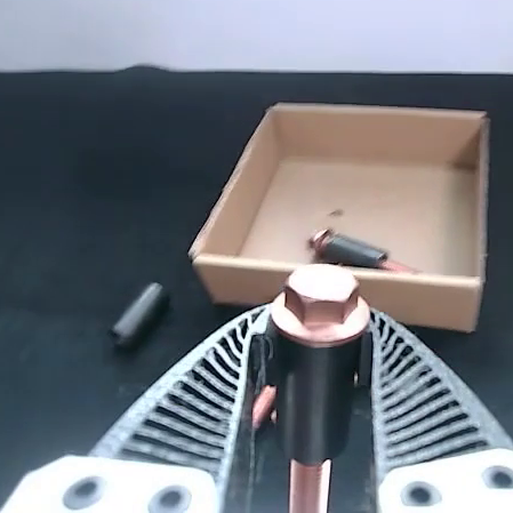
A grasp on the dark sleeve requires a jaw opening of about 1.8 cm.
